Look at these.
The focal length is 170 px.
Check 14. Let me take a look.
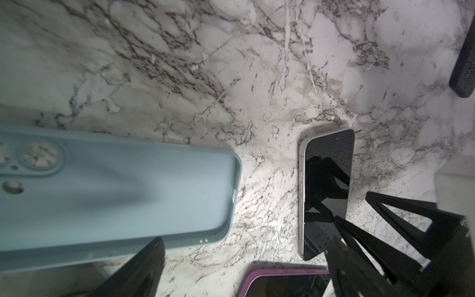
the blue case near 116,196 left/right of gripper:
Left
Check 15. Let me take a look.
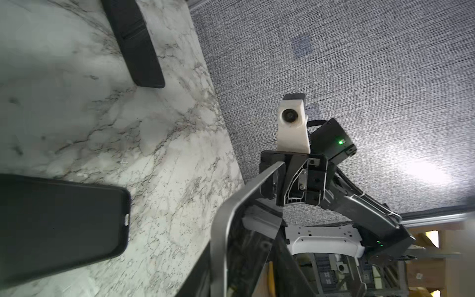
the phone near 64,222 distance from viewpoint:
0.157 metres
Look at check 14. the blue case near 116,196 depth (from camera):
0.107 metres
